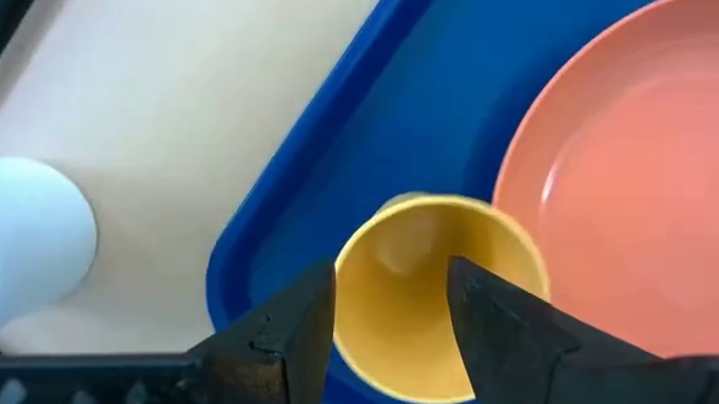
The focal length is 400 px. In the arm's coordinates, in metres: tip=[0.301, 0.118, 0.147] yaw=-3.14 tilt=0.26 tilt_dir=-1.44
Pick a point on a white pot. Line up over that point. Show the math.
White pot: at (28, 217)
Where the gripper would land: (380, 213)
Error right in the picture ≈ -0.203 m
Error up in the picture ≈ 0.001 m
Picture right, in the arm's axes = (cos(yaw), sin(yaw)) = (cos(-3.14), sin(-3.14)) = (-1.000, -0.002)
Picture up, in the arm's axes = (-sin(yaw), cos(yaw)) = (0.002, -1.000)
Move = error right * picture right + error up * picture up = -0.203 * (-1.000, -0.002) + 0.001 * (0.002, -1.000) = (0.203, -0.001) m
Target = tip + move = (0.301, 0.118) + (0.203, -0.001) = (0.504, 0.117) m
Distance to move = sqrt(0.203^2 + (-0.001)^2) = 0.203 m
Lined up before the move (within 0.02 m)? 0.203 >= 0.02, so no
